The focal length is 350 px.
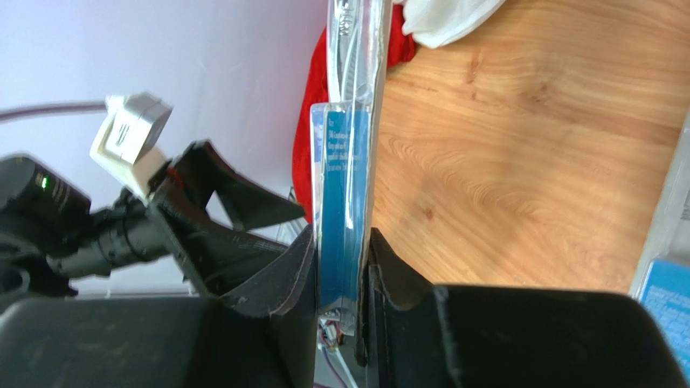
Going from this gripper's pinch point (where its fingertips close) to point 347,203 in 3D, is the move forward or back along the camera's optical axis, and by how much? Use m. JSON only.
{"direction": "back", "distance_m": 0.041}

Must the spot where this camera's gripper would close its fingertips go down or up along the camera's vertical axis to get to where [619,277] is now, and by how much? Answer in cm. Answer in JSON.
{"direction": "down", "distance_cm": 4.3}

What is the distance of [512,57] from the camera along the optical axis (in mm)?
339

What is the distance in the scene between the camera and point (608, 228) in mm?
254

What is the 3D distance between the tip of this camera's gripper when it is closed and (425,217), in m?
0.29

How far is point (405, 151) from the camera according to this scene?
0.47 meters

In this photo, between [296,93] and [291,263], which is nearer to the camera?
[291,263]

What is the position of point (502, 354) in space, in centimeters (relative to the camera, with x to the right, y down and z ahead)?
(1.4, 1.4, 3.1)

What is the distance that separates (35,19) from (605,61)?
0.70m

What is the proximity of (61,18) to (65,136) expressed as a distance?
18.2cm

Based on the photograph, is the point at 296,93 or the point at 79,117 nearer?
the point at 79,117

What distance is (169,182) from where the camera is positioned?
0.27m

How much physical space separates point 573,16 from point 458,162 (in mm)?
163

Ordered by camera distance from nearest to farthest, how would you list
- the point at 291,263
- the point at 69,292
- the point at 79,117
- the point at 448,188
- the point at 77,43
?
the point at 291,263 < the point at 69,292 < the point at 448,188 < the point at 77,43 < the point at 79,117

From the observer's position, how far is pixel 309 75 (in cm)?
68.4

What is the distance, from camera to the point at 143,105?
0.25 meters

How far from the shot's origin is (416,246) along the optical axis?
0.43 m

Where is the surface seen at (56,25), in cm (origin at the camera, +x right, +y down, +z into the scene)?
(-41.9, -24.7, 50.7)

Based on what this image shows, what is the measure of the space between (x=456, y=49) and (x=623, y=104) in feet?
0.65

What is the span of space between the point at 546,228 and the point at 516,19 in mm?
208

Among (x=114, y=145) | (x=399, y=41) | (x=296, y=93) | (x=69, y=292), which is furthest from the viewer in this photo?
(x=296, y=93)

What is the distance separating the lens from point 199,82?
62.1 centimetres

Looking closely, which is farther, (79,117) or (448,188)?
(79,117)

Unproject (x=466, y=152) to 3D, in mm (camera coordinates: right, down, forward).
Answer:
(137, -44, 378)

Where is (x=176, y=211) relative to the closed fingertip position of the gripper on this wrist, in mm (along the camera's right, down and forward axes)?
(-113, -4, 90)

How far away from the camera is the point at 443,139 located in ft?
1.34

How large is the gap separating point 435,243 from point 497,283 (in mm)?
88
